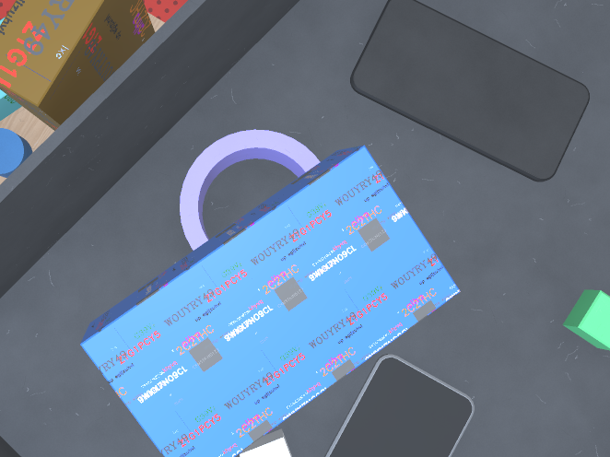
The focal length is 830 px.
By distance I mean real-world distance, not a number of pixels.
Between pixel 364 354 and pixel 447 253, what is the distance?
0.479ft

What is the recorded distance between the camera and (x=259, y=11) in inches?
20.40

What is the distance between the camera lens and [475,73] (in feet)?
1.913

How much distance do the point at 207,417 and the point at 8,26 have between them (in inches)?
8.95

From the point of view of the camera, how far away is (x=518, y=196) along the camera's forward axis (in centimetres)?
58.8

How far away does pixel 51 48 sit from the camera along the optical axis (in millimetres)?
403

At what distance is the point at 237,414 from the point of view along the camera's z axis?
45.2 centimetres

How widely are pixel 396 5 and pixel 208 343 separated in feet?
0.926

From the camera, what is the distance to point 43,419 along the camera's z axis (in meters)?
0.557

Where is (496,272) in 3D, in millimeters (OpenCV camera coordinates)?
(134, 31, 584)

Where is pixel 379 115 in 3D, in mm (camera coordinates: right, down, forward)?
(52, -80, 585)

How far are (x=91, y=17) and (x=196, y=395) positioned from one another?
20.5 cm

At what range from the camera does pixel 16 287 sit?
0.561 metres

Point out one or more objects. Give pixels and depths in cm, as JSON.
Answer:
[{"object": "box", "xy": [66, 35], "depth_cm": 40.4}, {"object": "cylinder", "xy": [3, 151], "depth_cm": 54.6}]

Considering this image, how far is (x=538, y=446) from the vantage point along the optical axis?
57.8 cm
